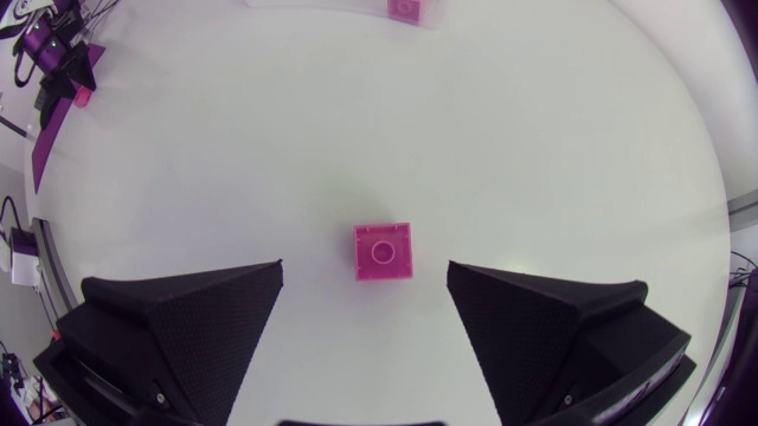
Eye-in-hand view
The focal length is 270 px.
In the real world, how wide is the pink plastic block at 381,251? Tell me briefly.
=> About 0.032 meters.
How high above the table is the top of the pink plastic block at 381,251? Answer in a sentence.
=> It reaches 0.021 meters.
